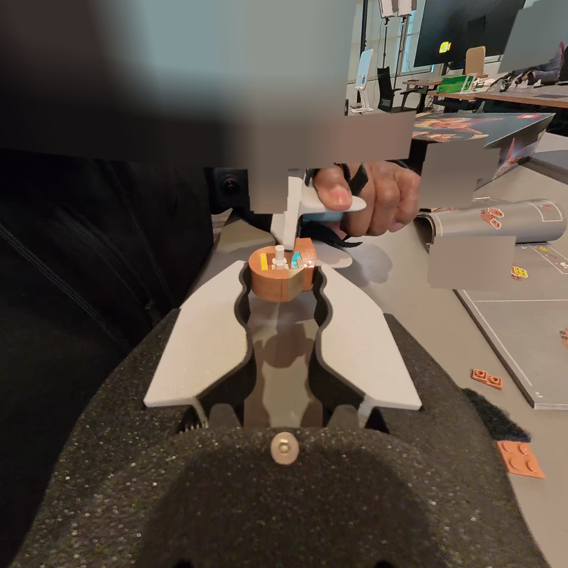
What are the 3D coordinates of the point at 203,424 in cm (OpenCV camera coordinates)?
(-2.2, 3.9, 6.6)

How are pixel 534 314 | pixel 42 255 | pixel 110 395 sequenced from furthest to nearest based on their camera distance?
1. pixel 534 314
2. pixel 42 255
3. pixel 110 395

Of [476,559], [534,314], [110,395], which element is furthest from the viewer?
[534,314]

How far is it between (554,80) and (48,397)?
3861 mm

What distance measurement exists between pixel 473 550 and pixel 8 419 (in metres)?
0.189

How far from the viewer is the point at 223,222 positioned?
0.441 metres

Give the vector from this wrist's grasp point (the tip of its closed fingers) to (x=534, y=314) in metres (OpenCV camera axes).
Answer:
(0.217, 0.036, 0.062)

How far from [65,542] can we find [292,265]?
108mm

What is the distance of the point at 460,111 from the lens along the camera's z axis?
284.7 centimetres

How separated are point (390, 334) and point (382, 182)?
5.75 inches

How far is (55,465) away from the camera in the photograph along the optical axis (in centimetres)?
13.8

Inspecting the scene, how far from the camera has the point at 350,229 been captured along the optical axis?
0.665ft

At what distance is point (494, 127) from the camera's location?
42.1cm

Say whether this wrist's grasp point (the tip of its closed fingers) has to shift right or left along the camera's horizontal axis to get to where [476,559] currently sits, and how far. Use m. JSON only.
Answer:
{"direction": "right", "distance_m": 0.030}

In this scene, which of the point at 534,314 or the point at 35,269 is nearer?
the point at 35,269

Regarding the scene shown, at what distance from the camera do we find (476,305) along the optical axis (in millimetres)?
220

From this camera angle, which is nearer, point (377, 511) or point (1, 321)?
point (377, 511)

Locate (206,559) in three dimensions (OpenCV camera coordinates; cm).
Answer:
(-1.2, 4.3, 3.7)

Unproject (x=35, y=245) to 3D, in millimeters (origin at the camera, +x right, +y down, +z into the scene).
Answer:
(-149, -23, 143)

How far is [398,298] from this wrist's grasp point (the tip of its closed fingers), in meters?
0.155

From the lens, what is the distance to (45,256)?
14.5cm

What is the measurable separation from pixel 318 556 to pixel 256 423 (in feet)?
0.475

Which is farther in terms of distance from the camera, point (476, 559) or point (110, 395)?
point (110, 395)

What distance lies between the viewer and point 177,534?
3.9 cm

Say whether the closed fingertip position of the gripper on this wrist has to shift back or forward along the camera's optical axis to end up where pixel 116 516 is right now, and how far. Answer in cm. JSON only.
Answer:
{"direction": "back", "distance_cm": 10.3}

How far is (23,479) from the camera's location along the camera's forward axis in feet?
0.406

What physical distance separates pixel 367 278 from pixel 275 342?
13.0 centimetres
